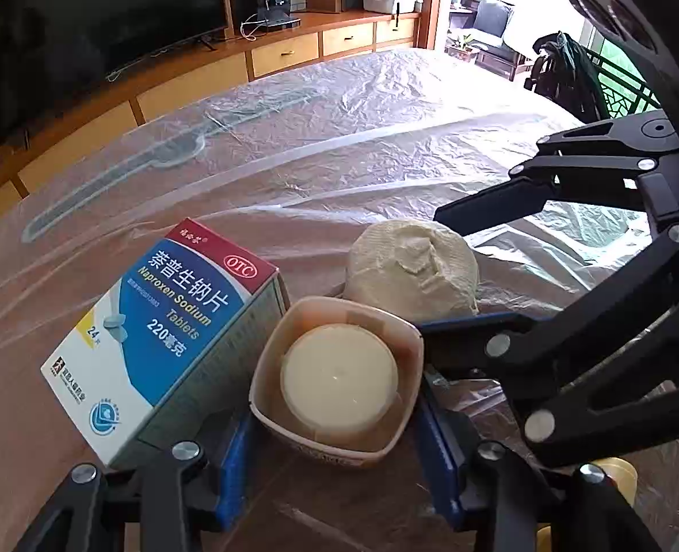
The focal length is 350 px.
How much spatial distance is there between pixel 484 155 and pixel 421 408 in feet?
0.640

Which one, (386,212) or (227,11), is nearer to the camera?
(386,212)

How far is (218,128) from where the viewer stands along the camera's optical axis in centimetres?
24.3

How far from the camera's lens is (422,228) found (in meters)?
0.138

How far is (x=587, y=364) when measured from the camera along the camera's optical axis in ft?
0.241

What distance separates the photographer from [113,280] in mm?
156

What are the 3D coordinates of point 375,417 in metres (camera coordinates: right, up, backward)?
(0.010, -0.037, -0.088)

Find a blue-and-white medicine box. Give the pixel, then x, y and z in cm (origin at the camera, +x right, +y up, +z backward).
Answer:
(161, 339), at (-5.0, -1.7, -8.9)

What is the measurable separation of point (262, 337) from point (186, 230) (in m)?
0.046

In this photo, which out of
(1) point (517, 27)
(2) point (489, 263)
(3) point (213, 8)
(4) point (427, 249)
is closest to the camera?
(4) point (427, 249)

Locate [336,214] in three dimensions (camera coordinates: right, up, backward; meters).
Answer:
(-0.002, 0.031, -0.180)

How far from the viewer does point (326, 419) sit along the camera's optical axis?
0.087 meters

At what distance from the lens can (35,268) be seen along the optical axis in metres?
0.163

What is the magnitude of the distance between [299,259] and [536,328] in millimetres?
108

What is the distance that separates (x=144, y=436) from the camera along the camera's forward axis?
7.6 cm

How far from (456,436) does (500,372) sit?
21 mm

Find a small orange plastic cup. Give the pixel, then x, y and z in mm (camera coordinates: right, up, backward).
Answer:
[340, 385], at (0, -30, -93)

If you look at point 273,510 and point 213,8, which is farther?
point 213,8

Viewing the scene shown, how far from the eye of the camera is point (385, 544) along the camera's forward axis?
91 mm
